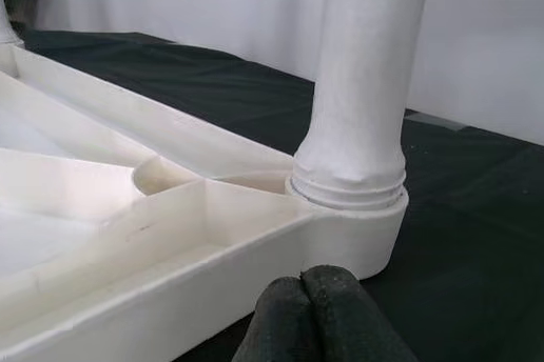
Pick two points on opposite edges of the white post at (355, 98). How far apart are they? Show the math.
Actual size ≈ 3.9 cm
Edge pixels: (315, 94), (405, 104)
Size in the image = √((405 − 315)² + (104 − 94)²) = 91 px
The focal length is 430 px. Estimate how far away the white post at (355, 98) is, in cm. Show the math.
Depth = focal length × actual size ÷ size in the image = 430 × 3.9 ÷ 91 = 18.4 cm
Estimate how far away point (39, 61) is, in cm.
43.6
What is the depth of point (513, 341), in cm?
19.6
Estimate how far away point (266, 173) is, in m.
0.22
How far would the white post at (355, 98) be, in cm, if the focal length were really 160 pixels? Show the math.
Depth = focal length × actual size ÷ size in the image = 160 × 3.9 ÷ 91 = 6.9 cm
